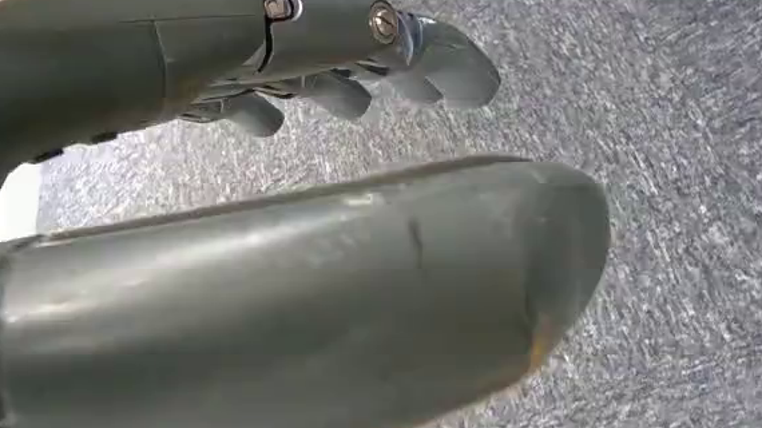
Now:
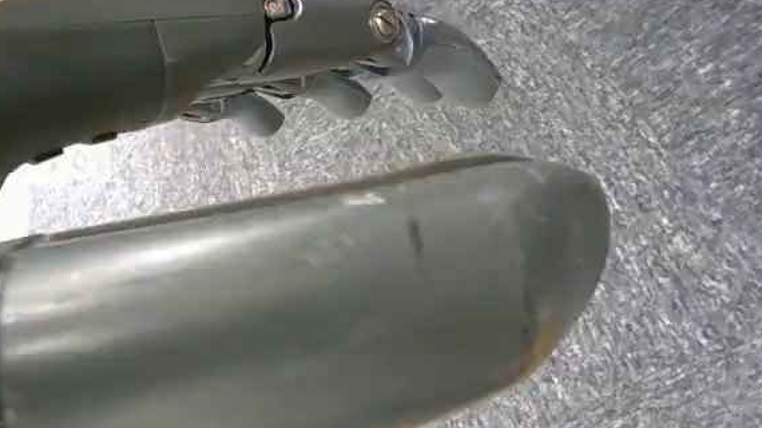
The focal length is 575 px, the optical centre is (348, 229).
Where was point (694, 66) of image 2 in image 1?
[757, 48]
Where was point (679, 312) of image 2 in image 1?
[705, 303]
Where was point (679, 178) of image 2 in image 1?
[724, 166]
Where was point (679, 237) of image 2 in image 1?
[716, 227]
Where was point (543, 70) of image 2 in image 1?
[592, 38]
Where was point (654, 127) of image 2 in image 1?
[704, 110]
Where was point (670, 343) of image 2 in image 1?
[691, 333]
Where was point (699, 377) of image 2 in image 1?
[717, 372]
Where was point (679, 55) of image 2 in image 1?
[742, 35]
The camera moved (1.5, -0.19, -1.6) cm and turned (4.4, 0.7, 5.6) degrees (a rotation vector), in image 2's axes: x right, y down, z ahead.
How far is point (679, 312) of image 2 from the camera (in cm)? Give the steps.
Match in image 1: (705, 303)
Lens distortion: small
With the camera's turn undone = (705, 303) rotated by (-4.4, -0.7, -5.6) degrees = (707, 312)
Shift in x = 707 - 679 = 28 px
Pixels from centre = 707 - 348 = 359 px
Depth = (focal length * move right - pixels from centre * move ahead) / shift = (575 * 1.5 - 359 * (-1.6)) / 28 = (862.5 - (-574.4)) / 28 = 1436.9 / 28 = 51.3 cm
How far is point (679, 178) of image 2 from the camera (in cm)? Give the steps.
Match in image 1: (724, 166)
Lens distortion: small
With the camera's turn undone = (724, 166) rotated by (-4.4, -0.7, -5.6) degrees = (706, 175)
Shift in x = 706 - 679 = 27 px
Pixels from centre = 706 - 348 = 358 px
Depth = (focal length * move right - pixels from centre * move ahead) / shift = (575 * 1.5 - 358 * (-1.6)) / 27 = (862.5 - (-572.8)) / 27 = 1435.3 / 27 = 53.2 cm
